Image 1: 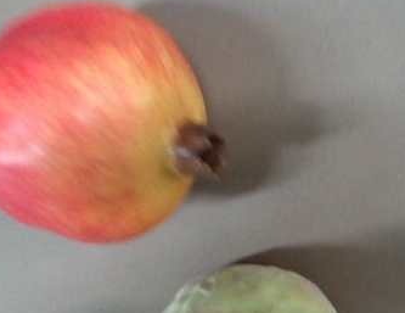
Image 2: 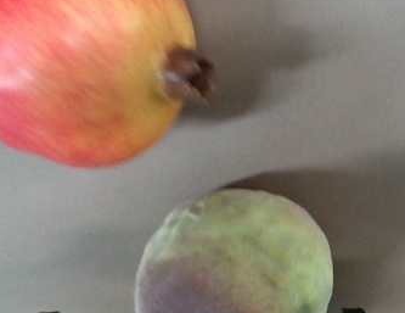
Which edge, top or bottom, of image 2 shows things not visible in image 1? bottom
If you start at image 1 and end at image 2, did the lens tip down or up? down
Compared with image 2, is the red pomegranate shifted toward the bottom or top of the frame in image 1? bottom
